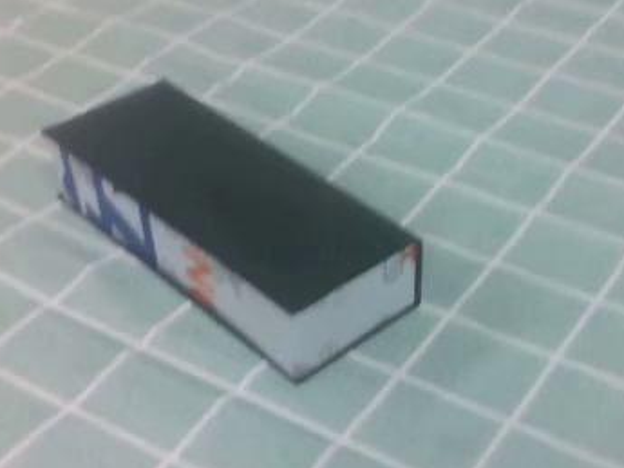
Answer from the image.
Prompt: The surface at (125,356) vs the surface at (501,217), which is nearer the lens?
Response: the surface at (125,356)

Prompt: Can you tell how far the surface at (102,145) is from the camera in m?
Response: 0.493 metres

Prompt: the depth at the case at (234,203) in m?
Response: 0.456 metres

